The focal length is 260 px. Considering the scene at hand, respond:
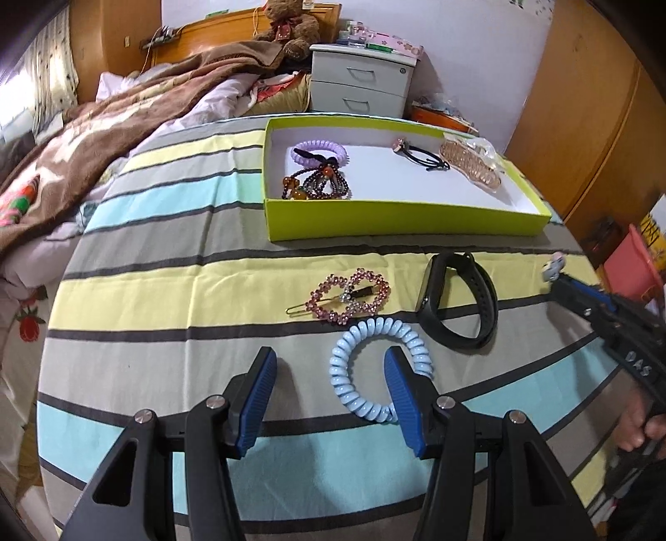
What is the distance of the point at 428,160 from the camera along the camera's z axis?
251 millimetres

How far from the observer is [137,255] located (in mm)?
149

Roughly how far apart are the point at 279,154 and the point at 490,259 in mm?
214

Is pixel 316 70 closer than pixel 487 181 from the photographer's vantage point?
No

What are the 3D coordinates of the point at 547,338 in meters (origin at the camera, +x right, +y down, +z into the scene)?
(0.170, 0.040, 0.143)

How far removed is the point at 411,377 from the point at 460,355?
6.0 cm

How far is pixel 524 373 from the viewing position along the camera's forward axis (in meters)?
0.127

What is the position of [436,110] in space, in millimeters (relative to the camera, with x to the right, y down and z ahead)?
(522, -855, 952)

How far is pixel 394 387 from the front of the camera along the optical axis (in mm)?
101

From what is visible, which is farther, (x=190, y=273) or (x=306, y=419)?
(x=190, y=273)

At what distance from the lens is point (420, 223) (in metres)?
0.170

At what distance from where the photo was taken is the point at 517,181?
222 mm

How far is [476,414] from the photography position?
72 millimetres

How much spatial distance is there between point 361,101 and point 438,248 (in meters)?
0.933

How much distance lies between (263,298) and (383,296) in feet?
0.227

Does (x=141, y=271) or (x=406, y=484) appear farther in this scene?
(x=141, y=271)

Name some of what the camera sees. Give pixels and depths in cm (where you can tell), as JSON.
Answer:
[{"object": "black wristband", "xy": [457, 304], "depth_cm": 15.3}, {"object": "lime-green tray", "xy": [396, 221], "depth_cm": 16.4}, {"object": "pink rhinestone hair clip", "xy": [347, 295], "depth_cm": 13.9}, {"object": "brown blanket", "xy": [104, 124]}, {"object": "black hair tie", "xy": [420, 156]}, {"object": "pink bin", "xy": [632, 266]}]

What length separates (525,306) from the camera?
0.157 meters
